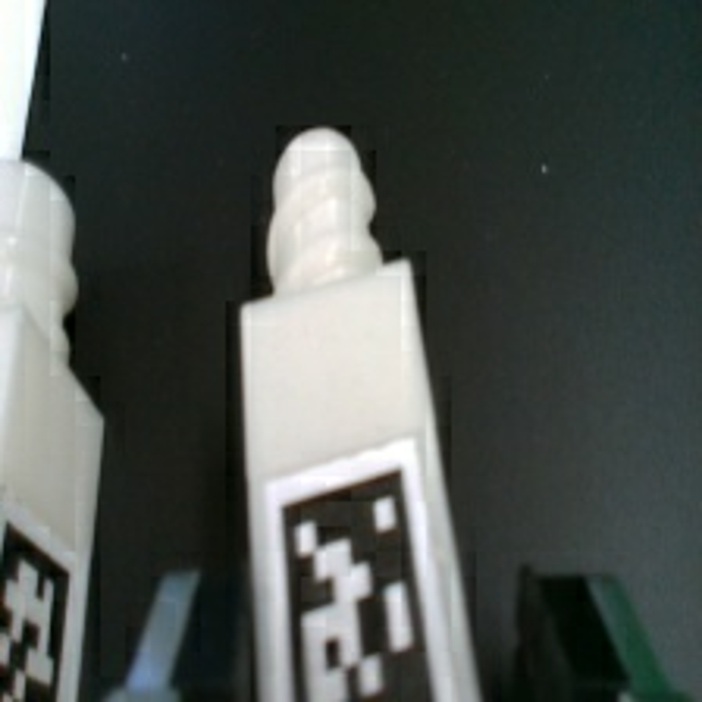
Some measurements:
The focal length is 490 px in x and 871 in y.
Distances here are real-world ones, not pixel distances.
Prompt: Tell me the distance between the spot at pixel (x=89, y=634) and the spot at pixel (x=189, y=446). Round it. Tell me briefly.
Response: It comes to 3 centimetres.

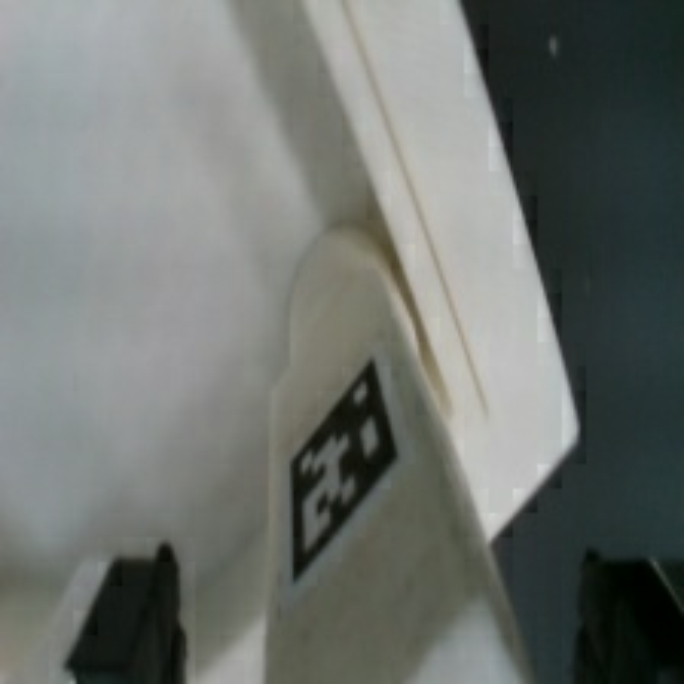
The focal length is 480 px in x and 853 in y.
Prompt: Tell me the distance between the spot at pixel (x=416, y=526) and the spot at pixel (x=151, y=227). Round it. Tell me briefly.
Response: It comes to 9 centimetres.

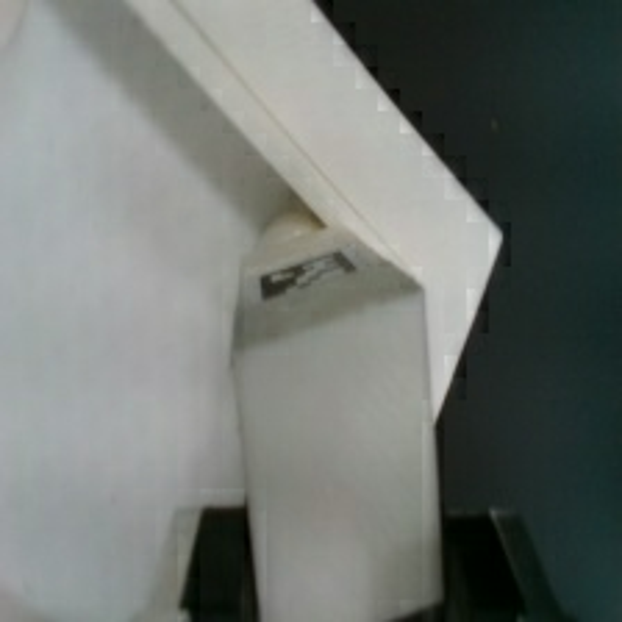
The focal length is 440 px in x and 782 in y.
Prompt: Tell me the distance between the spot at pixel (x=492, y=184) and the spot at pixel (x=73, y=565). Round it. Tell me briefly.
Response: It comes to 17 centimetres.

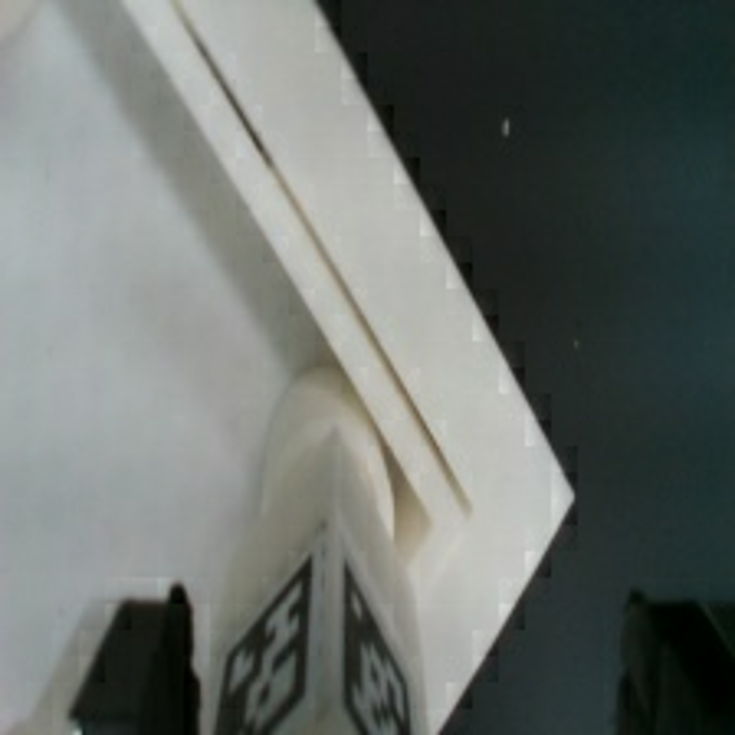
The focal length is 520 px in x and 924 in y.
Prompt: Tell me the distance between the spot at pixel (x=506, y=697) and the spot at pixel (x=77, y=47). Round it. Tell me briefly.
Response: It comes to 17 centimetres.

